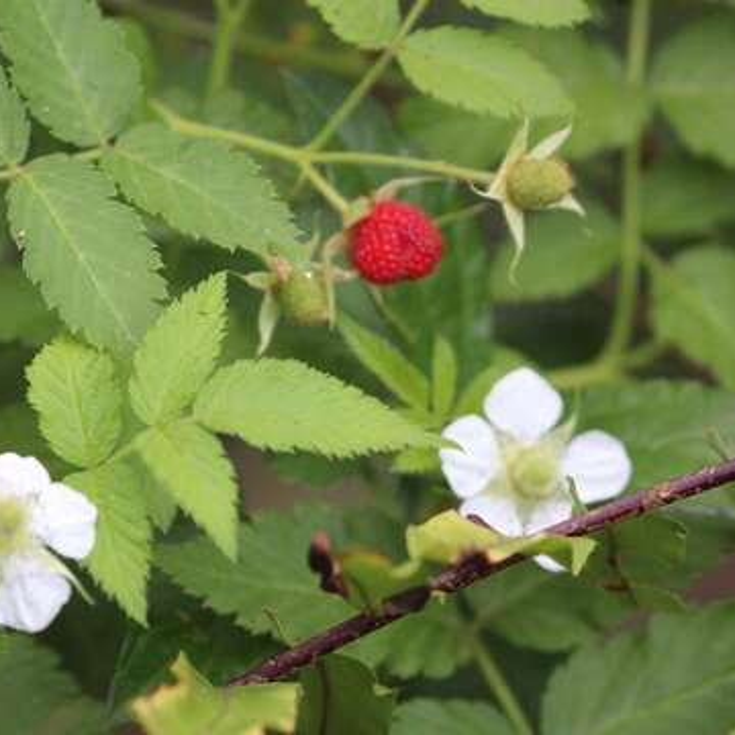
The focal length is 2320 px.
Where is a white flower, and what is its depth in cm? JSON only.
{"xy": [527, 460], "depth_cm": 35.8}
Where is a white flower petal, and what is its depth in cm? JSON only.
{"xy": [470, 458], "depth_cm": 35.6}
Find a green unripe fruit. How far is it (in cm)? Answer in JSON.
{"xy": [537, 182], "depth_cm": 36.0}
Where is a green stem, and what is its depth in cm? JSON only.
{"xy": [315, 158], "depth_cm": 38.0}
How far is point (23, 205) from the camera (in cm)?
34.0
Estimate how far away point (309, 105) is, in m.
0.404
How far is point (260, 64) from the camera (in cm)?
49.0
